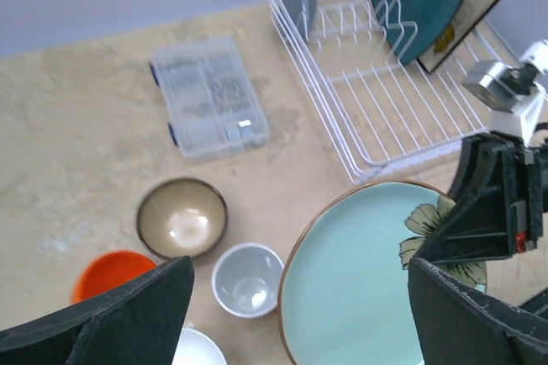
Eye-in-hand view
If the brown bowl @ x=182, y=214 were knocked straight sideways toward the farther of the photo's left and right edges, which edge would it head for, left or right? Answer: right
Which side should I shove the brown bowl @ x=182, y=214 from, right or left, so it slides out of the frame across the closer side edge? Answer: right
